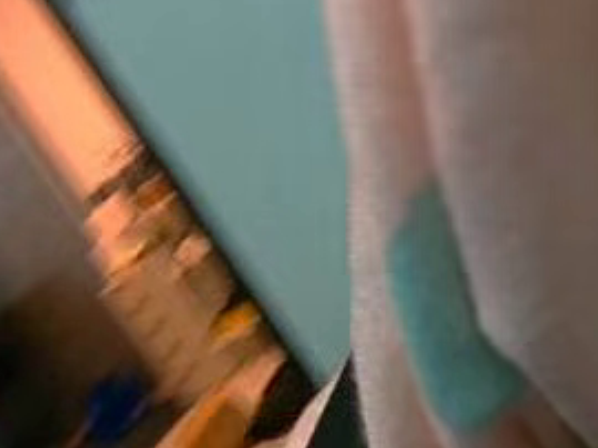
- If you measured from the camera, would the spot at (153,147) or the spot at (415,400) be closer?
A. the spot at (415,400) B. the spot at (153,147)
- A
- Distance of the spot at (585,100) from the lens?
A. 1.4 inches B. 2.2 inches
- B
- What depth would a depth sensor at the camera report for the spot at (552,415)?
A. 1.4 inches B. 2.4 inches
- B
